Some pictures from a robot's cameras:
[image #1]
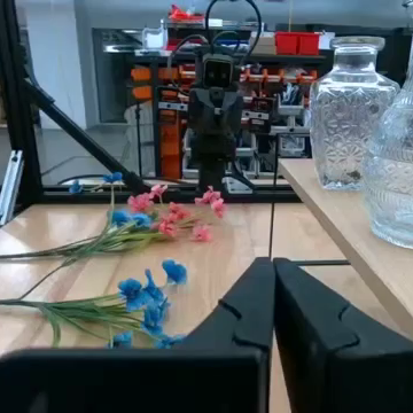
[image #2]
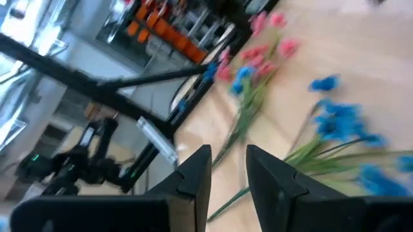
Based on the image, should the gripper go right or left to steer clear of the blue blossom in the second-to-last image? right
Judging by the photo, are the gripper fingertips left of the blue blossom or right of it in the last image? left
